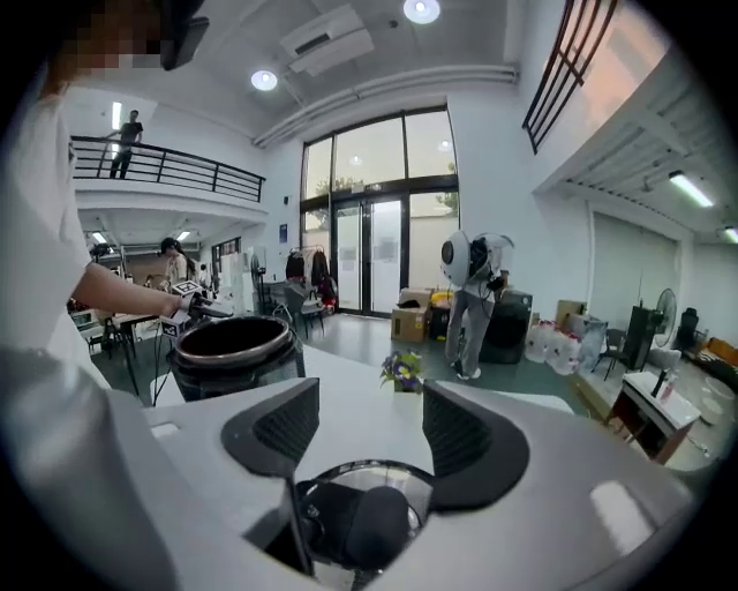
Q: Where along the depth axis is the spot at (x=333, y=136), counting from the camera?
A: The spot at (x=333, y=136) sits about 335.8 cm away.
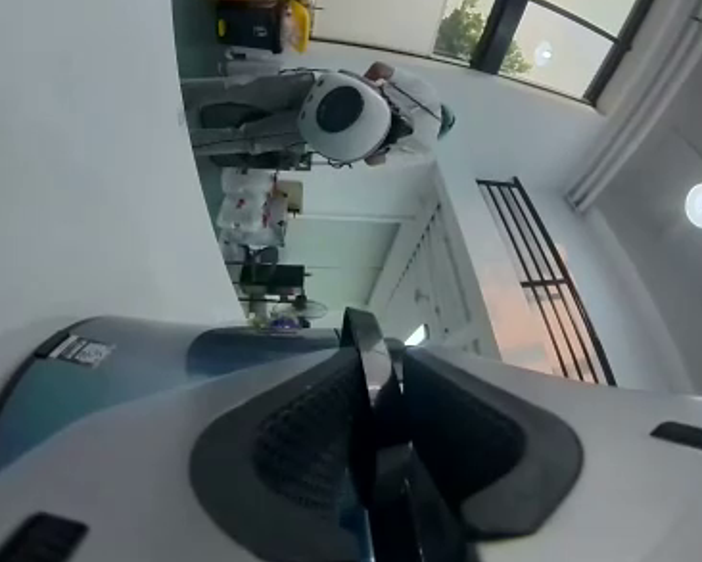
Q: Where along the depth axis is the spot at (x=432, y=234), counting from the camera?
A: The spot at (x=432, y=234) sits about 406.8 cm away.
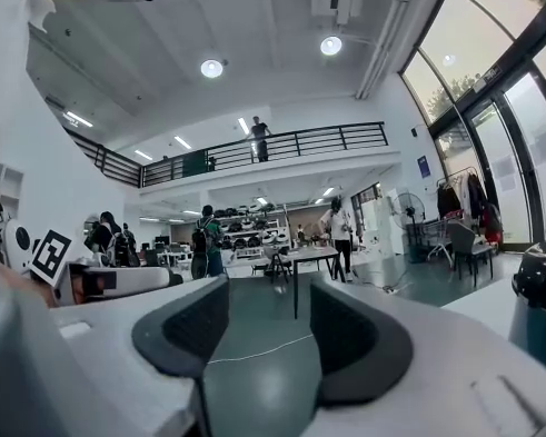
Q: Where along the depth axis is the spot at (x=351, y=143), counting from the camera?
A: The spot at (x=351, y=143) sits about 420.5 cm away.
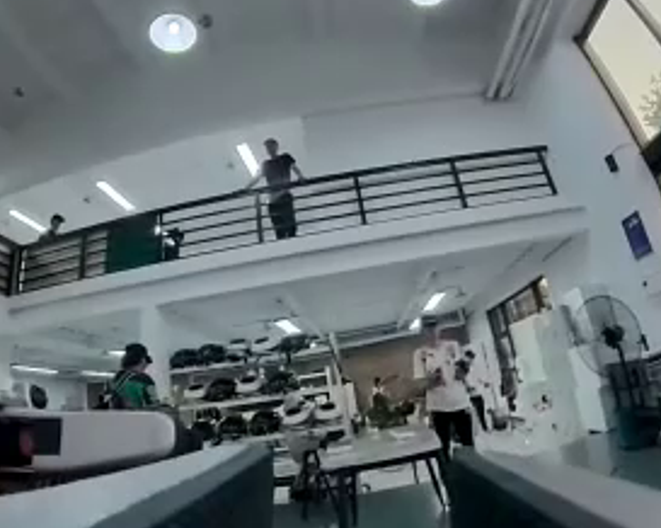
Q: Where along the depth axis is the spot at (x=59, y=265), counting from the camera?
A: The spot at (x=59, y=265) sits about 471.7 cm away.
